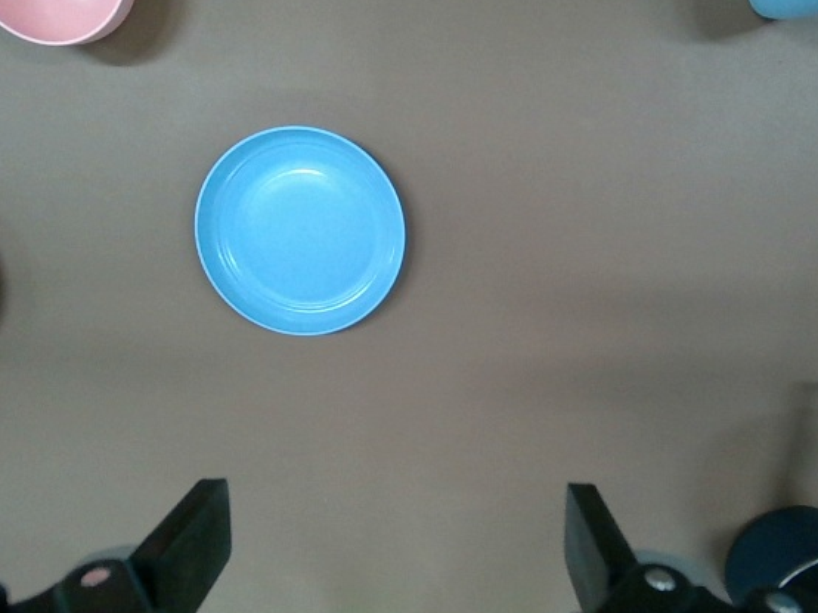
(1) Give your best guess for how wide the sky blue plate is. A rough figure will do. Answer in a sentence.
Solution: The sky blue plate has a width of 0.20 meters.
